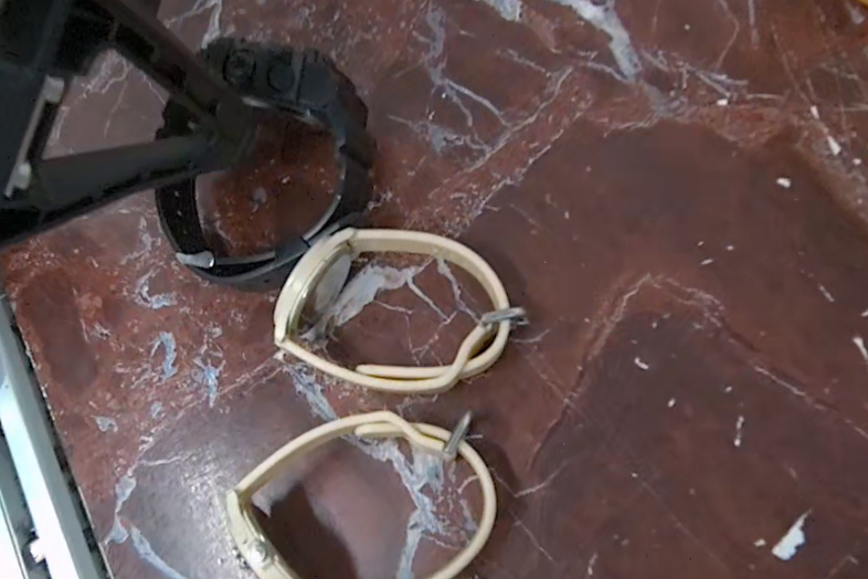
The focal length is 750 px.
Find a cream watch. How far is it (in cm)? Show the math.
Position in the image: (362, 427)
Endpoints: (239, 555), (489, 471)
Apparent span = √((489 - 239)² + (555 - 471)²) = 264 px
True span ≈ 7.7 cm
Distance from the camera = focal length × true span / apparent span = 750 × 7.7 / 264 = 21.9 cm
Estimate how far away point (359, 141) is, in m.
0.241
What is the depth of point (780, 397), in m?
0.207
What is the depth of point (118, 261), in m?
0.282
